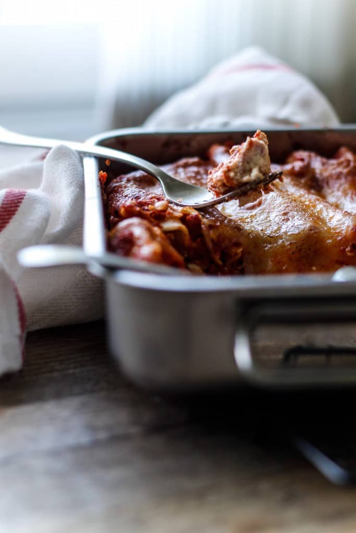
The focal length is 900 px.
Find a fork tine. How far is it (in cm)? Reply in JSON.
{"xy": [249, 186], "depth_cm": 56.0}
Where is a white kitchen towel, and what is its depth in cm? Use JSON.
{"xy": [246, 97], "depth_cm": 82.4}
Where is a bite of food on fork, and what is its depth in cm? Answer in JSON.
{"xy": [242, 166], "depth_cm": 55.6}
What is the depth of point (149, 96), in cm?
109.3
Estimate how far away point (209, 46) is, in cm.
111.3
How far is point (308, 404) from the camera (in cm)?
49.0
